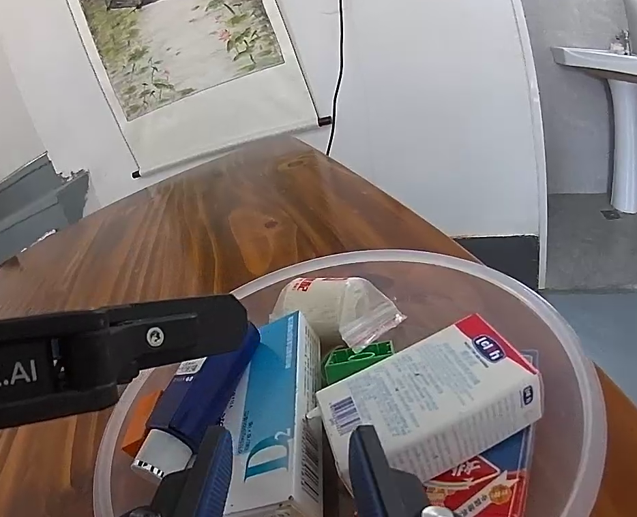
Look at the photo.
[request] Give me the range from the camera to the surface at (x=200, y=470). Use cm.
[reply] Around 8.7 centimeters
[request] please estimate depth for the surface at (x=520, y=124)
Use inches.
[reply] Around 44.0 inches
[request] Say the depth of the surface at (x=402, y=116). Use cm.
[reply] Around 120.0 centimeters
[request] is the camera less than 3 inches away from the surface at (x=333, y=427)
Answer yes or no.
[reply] No
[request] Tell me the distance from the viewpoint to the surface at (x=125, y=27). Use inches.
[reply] Around 47.7 inches
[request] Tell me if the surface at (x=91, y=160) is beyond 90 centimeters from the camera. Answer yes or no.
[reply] Yes
